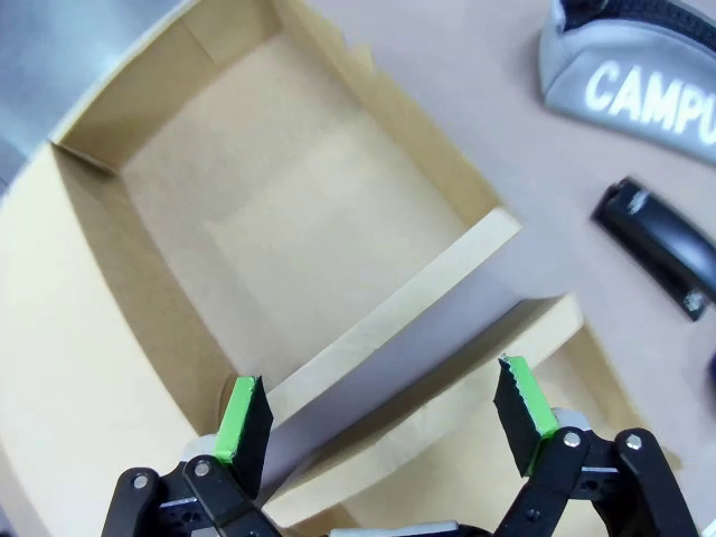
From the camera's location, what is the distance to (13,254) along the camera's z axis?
8.08 inches

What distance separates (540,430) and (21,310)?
28.9 cm

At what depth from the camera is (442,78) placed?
274 mm

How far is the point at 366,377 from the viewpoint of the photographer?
0.858 ft

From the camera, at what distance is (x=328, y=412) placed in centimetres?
26.1

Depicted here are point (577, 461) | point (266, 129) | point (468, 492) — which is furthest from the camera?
point (266, 129)

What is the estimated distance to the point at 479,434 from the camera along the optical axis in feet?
0.821

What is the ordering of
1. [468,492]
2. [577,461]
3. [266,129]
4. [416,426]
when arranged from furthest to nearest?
[266,129]
[468,492]
[416,426]
[577,461]

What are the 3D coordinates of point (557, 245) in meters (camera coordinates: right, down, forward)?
(0.137, -0.020, 0.255)

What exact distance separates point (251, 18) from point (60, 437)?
31.7cm

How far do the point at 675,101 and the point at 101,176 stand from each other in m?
0.450

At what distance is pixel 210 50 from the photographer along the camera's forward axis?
0.846 ft

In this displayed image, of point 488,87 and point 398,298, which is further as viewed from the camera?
point 488,87

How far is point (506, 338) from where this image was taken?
7.31 inches

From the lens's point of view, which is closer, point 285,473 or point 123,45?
point 285,473

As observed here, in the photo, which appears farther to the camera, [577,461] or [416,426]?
[416,426]

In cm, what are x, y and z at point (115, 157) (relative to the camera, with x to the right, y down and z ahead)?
(-19.8, -9.6, 28.1)

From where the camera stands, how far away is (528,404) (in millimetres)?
108

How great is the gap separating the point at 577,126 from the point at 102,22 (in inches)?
19.44

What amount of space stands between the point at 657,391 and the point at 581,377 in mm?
74

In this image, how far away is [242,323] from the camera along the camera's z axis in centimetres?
27.4

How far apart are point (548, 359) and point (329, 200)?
0.607ft

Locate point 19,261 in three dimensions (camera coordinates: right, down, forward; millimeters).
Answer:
(-226, -9, 204)
